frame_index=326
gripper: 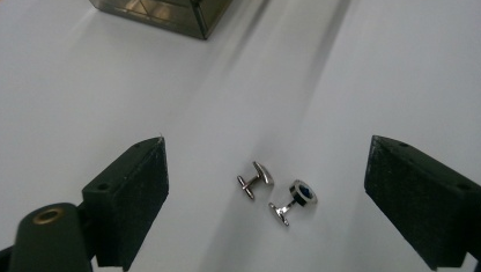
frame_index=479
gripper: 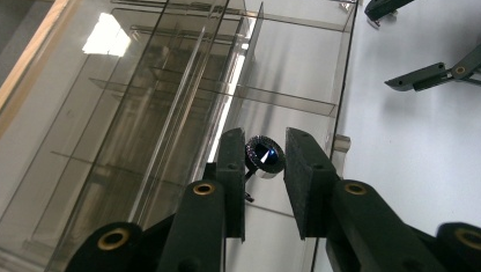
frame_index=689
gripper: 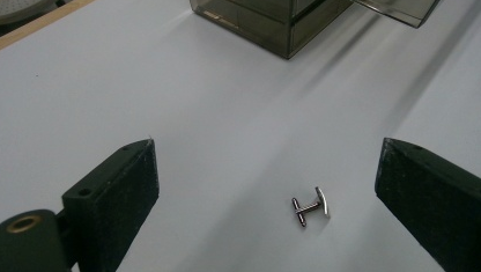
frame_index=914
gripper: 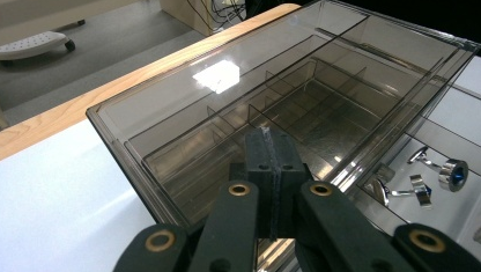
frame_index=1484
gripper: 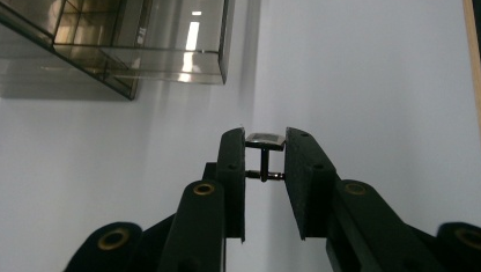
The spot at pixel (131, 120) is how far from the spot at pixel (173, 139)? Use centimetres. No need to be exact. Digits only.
5
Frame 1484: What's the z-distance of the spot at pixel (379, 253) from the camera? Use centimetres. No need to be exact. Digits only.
5
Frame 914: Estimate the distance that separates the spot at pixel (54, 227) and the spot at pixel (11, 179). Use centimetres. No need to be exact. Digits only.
7
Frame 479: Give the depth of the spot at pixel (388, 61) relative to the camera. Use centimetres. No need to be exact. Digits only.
24
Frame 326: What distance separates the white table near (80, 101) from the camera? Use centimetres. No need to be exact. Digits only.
22
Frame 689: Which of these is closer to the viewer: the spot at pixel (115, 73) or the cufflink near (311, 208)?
cufflink near (311, 208)
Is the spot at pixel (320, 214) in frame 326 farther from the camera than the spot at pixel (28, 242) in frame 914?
No
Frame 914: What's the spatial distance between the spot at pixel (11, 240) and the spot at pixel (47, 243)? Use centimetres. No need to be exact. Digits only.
2
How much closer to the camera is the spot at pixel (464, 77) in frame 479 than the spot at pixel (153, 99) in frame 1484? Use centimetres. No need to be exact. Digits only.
11
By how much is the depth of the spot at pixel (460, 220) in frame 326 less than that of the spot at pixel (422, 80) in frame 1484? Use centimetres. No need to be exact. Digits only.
23
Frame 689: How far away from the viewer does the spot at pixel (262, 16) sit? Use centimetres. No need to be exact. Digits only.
34
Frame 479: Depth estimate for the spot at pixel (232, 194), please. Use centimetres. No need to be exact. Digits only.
8
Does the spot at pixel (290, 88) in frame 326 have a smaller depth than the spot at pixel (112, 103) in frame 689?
Yes
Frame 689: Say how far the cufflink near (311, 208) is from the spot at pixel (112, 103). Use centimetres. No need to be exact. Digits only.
25
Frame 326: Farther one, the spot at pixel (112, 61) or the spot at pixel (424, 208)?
spot at pixel (112, 61)
